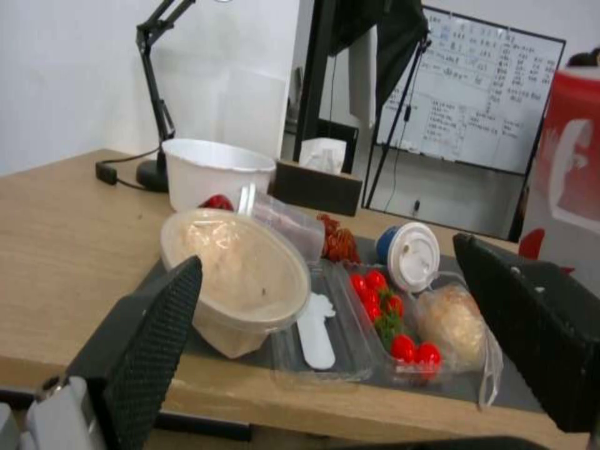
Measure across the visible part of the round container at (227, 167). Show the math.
Actual size ≈ 21.1 cm
Endpoints: (168, 176), (273, 161)
Size in the image = √((273 - 168)² + (176 - 161)²) = 106 px
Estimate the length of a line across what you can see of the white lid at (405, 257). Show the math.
Actual size ≈ 8.1 cm
Endpoints: (388, 257), (439, 257)
Size in the image = 439 - 388 = 51 px
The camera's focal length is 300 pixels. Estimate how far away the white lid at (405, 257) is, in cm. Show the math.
Depth = focal length × actual size / size in the image = 300 × 8.1 / 51 = 47.6 cm
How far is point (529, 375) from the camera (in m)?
0.082
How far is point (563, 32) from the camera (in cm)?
250.7
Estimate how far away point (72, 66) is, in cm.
75.8
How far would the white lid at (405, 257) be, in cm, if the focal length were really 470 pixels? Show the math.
Depth = focal length × actual size / size in the image = 470 × 8.1 / 51 = 74.6 cm
